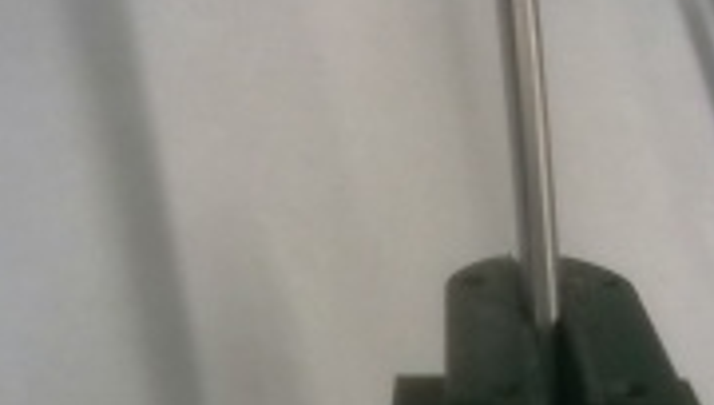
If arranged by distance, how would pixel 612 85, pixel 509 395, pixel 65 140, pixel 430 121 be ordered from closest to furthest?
pixel 509 395 < pixel 65 140 < pixel 430 121 < pixel 612 85

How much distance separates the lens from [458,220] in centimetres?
16.5

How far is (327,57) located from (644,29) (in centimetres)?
8.6

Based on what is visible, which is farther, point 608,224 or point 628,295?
point 608,224

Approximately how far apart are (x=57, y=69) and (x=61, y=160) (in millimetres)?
16

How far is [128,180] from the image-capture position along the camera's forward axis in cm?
14.3

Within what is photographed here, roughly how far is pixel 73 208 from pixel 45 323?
0.061 feet

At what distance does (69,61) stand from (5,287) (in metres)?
0.039

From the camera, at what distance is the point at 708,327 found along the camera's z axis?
179mm

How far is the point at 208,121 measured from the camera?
15.2 cm

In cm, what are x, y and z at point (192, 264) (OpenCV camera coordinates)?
(-2.6, 1.0, 14.2)

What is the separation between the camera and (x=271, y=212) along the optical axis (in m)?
0.150

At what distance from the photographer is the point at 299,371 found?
0.141 metres

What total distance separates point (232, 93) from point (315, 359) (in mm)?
49

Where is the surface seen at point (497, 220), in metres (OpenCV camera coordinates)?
(0.028, 0.004, 0.168)

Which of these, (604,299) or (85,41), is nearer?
(604,299)

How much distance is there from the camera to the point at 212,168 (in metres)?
0.149

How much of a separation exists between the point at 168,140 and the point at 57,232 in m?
0.024

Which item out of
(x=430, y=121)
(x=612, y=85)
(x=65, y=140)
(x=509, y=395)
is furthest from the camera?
(x=612, y=85)

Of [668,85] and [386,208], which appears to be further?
[668,85]

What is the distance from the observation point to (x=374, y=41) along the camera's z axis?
173mm

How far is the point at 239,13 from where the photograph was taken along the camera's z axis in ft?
0.535

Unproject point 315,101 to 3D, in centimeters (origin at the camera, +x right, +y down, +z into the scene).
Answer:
(-0.7, -1.8, 16.2)
